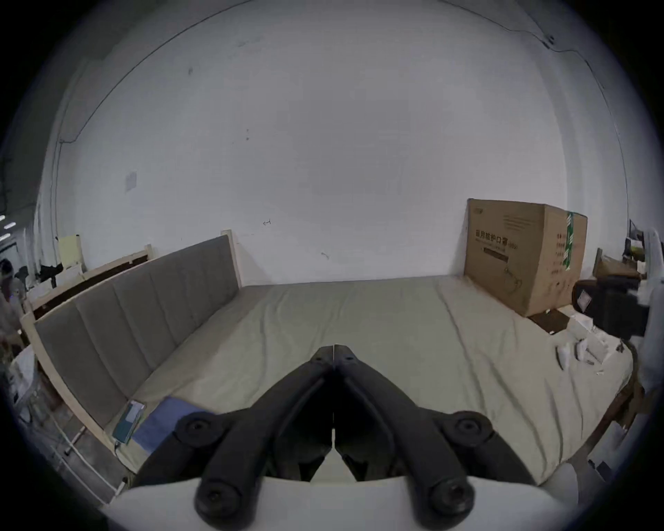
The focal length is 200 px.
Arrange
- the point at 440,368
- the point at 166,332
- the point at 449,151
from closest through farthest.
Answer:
1. the point at 440,368
2. the point at 166,332
3. the point at 449,151

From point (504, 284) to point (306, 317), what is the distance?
97.8cm

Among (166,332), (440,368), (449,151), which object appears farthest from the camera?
(449,151)

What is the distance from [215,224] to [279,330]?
0.852 m

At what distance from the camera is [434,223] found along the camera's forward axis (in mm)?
1066

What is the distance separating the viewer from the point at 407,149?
0.945m

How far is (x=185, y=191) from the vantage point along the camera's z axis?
1045 mm

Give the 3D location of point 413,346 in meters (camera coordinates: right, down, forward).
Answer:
(0.263, 0.260, 0.570)

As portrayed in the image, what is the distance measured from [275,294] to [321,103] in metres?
1.136

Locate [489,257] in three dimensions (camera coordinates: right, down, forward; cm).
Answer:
(86.4, -5.1, 85.8)

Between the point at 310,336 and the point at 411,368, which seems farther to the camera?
the point at 310,336

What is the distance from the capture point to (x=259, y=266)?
3.900ft

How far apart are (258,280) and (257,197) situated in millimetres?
520

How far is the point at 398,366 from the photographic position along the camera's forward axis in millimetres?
500

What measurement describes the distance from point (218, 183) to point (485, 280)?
169.9 centimetres

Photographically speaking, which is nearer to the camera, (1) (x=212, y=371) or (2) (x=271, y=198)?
(1) (x=212, y=371)

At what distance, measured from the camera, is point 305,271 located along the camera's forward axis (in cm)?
118.8

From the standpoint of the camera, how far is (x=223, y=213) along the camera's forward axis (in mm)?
1091

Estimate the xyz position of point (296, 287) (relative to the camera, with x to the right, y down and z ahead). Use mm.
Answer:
(-207, 121, 1135)

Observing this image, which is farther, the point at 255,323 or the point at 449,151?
the point at 449,151

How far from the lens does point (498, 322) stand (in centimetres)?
58.6

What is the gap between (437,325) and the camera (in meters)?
0.660

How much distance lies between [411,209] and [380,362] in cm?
86.7
